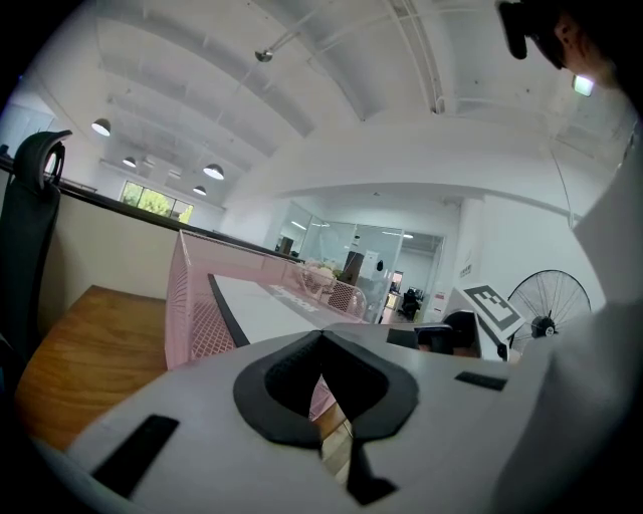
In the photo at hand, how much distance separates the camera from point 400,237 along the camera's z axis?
127.36 inches

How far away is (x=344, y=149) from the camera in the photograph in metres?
2.097

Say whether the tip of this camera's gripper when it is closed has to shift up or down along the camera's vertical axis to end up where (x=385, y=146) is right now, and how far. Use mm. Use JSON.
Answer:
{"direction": "up", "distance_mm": 1532}

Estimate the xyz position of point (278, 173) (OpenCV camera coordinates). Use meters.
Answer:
(-0.974, -1.868, 3.087)

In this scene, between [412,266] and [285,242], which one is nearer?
[285,242]

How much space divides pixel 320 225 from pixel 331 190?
234.2 centimetres

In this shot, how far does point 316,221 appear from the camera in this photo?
4410 mm

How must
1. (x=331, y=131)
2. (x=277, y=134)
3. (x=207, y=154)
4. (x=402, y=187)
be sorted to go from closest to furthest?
(x=402, y=187) → (x=331, y=131) → (x=277, y=134) → (x=207, y=154)

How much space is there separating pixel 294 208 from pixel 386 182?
2801 millimetres

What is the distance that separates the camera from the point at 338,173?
2056 mm

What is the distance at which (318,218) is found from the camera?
435.6cm

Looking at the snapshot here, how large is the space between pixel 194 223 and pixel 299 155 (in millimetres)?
4791

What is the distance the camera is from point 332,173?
2127 millimetres

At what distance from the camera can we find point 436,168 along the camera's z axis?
4.158 ft

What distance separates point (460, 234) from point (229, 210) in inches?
265.97

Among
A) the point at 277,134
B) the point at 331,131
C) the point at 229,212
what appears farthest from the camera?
the point at 229,212

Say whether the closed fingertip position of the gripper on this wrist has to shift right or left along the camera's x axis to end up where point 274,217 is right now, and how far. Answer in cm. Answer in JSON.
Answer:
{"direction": "left", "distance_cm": 107.4}

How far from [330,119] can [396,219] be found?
2535 millimetres

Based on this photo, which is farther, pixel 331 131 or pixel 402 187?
pixel 331 131

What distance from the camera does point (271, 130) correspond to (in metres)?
2.767

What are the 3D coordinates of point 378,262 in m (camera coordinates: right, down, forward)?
(1.312, 0.150, 3.428)

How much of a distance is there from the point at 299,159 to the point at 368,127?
1.430 meters

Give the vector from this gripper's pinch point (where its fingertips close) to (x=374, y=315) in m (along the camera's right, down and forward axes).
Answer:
(1.180, 1.313, 3.126)

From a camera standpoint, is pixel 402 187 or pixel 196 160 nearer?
pixel 402 187

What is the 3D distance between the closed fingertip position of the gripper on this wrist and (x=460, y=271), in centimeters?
251.5

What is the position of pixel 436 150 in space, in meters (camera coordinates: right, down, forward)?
(1.310, -1.221, 1.281)

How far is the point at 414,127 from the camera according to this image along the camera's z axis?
4.822 feet
